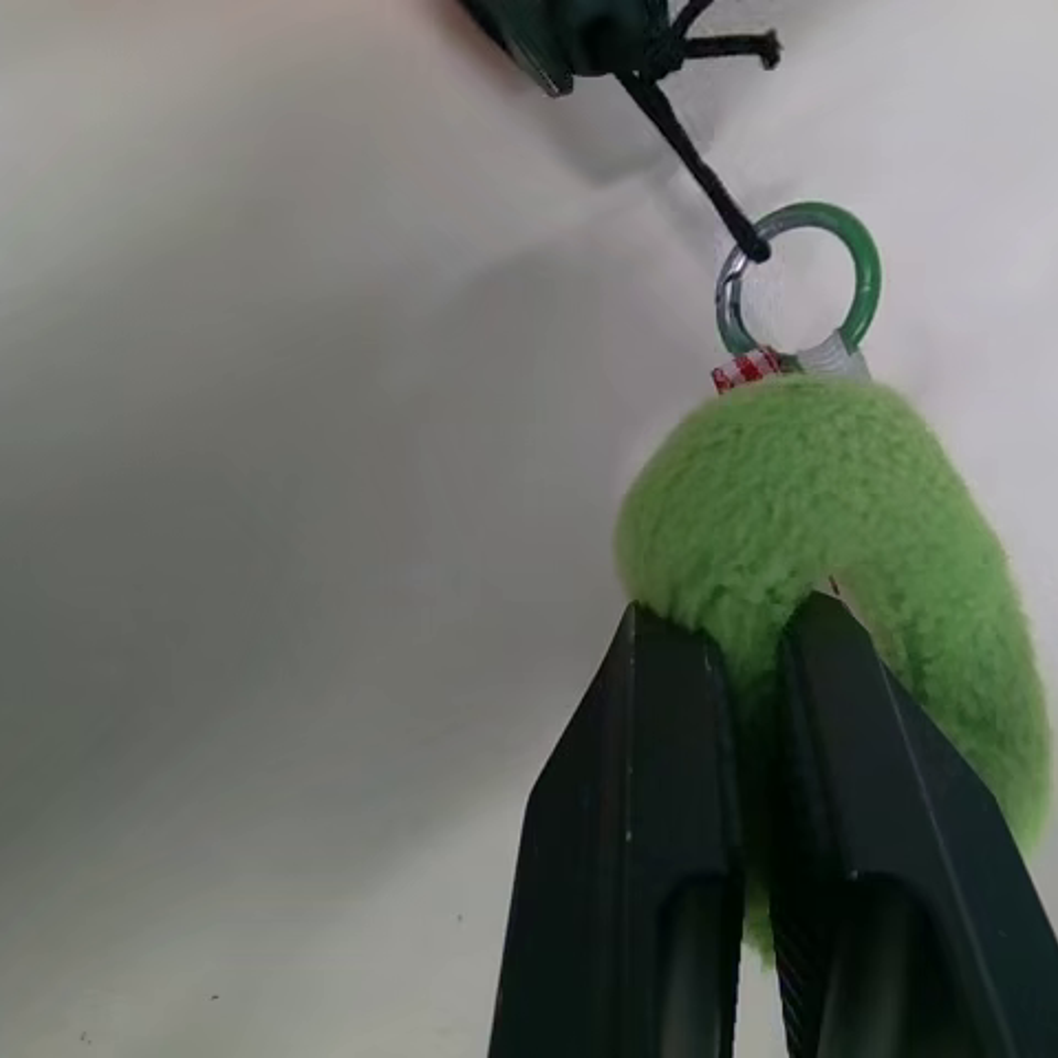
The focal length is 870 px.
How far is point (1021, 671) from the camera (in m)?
0.10
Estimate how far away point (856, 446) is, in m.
0.09
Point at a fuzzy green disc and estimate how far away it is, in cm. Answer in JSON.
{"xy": [860, 556], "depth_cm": 8.8}
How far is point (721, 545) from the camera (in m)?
0.08
